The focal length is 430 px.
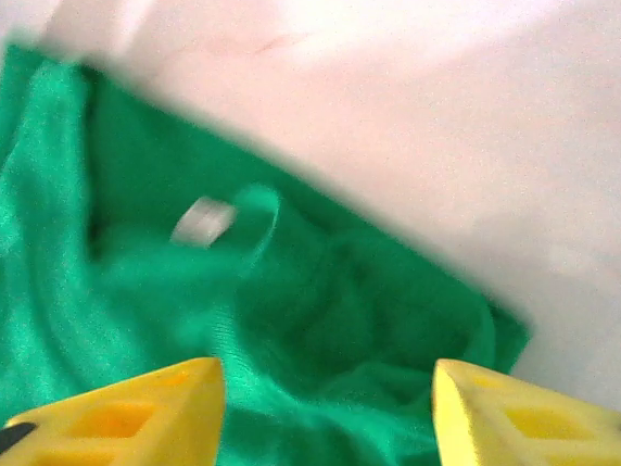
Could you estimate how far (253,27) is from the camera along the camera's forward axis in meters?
0.18

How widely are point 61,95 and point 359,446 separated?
0.640 feet

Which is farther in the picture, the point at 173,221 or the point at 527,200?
the point at 173,221

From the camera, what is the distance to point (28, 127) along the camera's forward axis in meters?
0.20

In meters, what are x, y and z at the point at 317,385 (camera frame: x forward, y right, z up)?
(0.137, 0.002, -0.049)

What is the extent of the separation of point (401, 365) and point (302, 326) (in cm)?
3.5

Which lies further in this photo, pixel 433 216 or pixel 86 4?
pixel 86 4

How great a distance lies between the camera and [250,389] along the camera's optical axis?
140 millimetres

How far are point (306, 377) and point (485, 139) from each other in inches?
3.91

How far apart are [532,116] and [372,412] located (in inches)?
4.21

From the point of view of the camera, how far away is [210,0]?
0.19 meters

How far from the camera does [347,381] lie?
0.14 meters

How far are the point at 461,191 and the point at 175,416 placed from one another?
11.5cm

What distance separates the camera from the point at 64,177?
0.643 feet

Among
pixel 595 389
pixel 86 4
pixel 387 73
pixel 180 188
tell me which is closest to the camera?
pixel 595 389

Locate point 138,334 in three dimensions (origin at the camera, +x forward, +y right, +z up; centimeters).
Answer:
(16.1, -6.4, -3.8)

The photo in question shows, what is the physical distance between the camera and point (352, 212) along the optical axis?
160 mm

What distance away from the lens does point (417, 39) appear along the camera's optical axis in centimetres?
15.3

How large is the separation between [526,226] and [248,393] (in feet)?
0.35

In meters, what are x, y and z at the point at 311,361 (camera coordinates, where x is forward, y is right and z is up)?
(0.144, 0.000, -0.043)

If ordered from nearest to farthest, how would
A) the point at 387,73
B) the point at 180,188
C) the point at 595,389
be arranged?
the point at 595,389 < the point at 387,73 < the point at 180,188

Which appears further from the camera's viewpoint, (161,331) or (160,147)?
(160,147)

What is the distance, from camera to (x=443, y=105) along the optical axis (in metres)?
0.15
